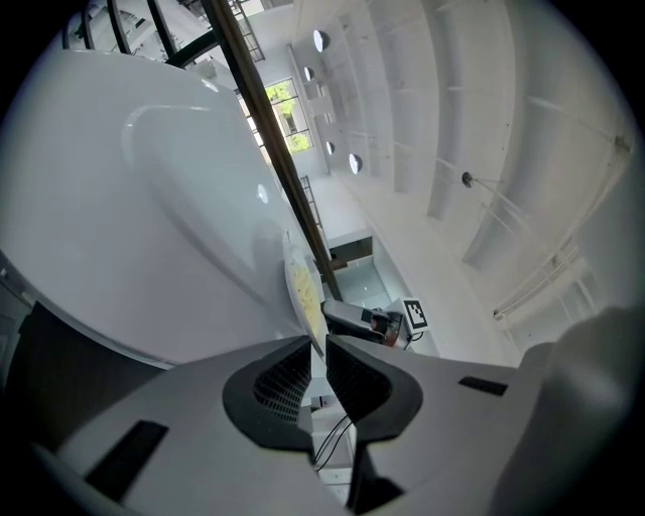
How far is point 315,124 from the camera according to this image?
5084 millimetres

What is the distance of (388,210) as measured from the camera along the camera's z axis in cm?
394.5

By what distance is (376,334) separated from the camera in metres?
0.220

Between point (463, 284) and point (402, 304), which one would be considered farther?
point (463, 284)

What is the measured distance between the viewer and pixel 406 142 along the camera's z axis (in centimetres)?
276.6

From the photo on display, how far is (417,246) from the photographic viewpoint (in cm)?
304.8

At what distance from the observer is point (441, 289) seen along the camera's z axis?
2401 millimetres

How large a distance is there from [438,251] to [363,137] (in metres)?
4.223

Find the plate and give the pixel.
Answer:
(303, 297)

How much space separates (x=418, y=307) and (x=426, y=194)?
3.868 metres

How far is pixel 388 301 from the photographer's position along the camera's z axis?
4.313 meters

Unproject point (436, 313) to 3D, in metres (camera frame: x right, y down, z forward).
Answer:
(2.028, 0.929, 2.229)

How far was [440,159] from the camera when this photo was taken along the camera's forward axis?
216.5 centimetres

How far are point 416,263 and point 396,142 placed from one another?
3.050 meters

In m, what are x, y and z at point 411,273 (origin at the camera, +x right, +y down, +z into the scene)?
(1.811, 0.251, 2.797)

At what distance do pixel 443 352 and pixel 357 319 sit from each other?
292.8 centimetres

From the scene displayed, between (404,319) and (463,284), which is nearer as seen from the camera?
(404,319)
